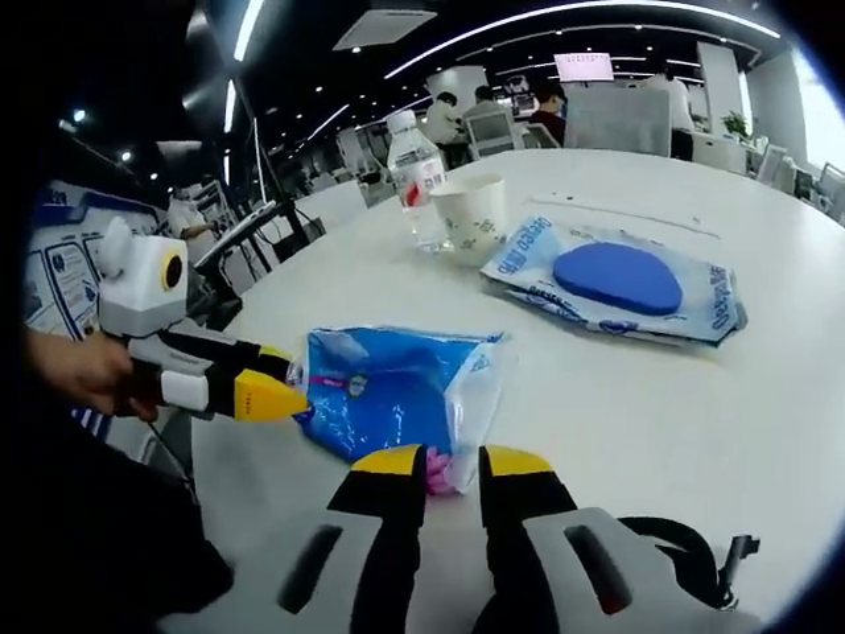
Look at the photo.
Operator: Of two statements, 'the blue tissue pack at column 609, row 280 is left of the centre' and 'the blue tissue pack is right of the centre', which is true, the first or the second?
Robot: the second
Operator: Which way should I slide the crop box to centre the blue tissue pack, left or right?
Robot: right
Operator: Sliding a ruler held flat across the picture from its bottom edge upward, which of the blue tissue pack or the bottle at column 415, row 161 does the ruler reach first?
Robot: the blue tissue pack
